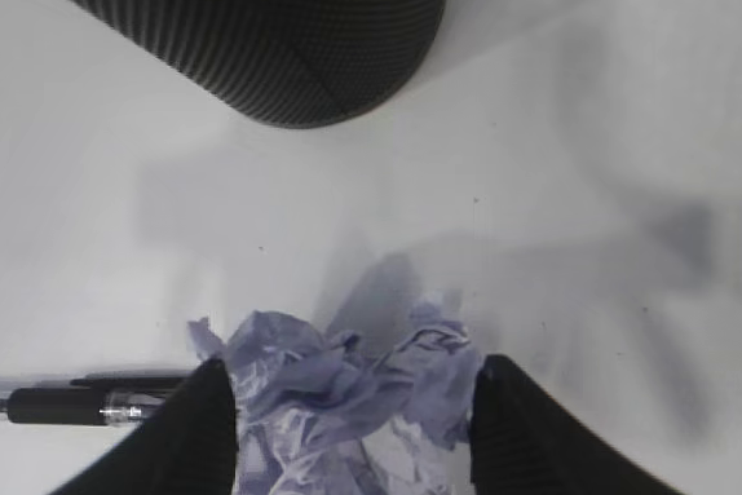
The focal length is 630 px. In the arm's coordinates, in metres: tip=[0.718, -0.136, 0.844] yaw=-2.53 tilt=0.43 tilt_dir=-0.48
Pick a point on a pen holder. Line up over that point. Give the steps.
Pen holder: at (301, 42)
Where the gripper would land: (385, 325)
Error right in the picture ≈ -0.008 m
Error up in the picture ≈ 0.065 m
Picture right, in the arm's axes = (cos(yaw), sin(yaw)) = (cos(-2.53), sin(-2.53)) = (-0.819, -0.574)
Picture up, in the arm's axes = (-sin(yaw), cos(yaw)) = (0.574, -0.819)
Move = error right × picture right + error up × picture up = -0.008 × (-0.819, -0.574) + 0.065 × (0.574, -0.819) = (0.044, -0.049) m
New position = tip + move = (0.718, -0.136) + (0.044, -0.049) = (0.762, -0.185) m
Length of the move = √(0.044² + (-0.049)²) = 0.066 m
Lined up before moving (within 0.02 m)? 0.066 ≥ 0.02, so no
